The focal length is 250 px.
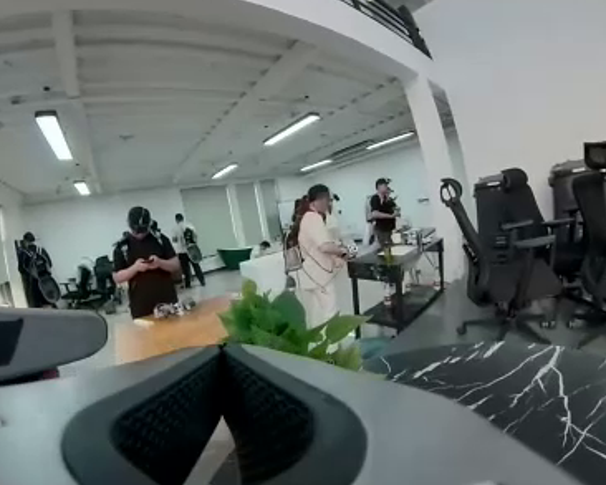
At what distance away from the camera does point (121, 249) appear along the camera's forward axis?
5.494 feet

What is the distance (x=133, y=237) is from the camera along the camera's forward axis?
5.545 feet

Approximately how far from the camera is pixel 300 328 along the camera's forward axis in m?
0.37

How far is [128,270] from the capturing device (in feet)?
5.38

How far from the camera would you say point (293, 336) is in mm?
358
